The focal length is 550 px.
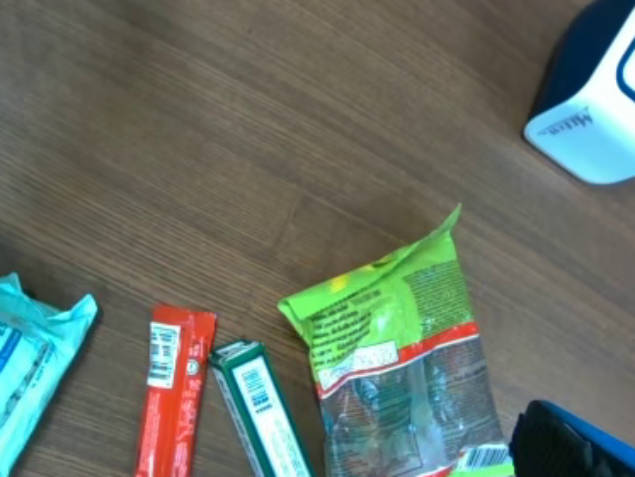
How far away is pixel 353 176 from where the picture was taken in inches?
14.06

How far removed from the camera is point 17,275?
0.26 m

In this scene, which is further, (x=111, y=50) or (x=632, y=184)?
(x=632, y=184)

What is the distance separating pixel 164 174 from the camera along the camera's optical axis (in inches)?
11.85

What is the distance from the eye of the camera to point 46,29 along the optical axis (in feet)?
0.92

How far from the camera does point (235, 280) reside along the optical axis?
31.5 cm

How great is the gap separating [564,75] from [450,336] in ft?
0.68

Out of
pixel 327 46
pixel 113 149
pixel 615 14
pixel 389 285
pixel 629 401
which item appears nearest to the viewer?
pixel 113 149

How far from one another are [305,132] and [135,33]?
0.12 meters

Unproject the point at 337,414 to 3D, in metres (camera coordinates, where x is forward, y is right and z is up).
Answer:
(0.301, 0.010, -0.095)

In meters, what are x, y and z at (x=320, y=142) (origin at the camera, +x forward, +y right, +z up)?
(0.349, 0.001, 0.060)

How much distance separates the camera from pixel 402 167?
37.5 cm

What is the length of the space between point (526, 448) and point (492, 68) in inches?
14.64

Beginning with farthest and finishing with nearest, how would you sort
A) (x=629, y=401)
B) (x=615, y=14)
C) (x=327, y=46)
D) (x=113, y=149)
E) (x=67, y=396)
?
(x=629, y=401) → (x=615, y=14) → (x=327, y=46) → (x=113, y=149) → (x=67, y=396)

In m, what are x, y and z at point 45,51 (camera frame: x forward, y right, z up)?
(0.277, -0.145, 0.100)

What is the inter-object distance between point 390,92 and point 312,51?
0.06 m

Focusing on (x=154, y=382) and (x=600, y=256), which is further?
(x=600, y=256)

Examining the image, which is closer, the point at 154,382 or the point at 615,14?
the point at 154,382

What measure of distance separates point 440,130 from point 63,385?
11.32 inches

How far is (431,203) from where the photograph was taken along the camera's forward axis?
383 mm

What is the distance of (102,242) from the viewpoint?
0.925 ft

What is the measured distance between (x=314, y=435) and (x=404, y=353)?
73mm

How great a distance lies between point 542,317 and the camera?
1.368 feet
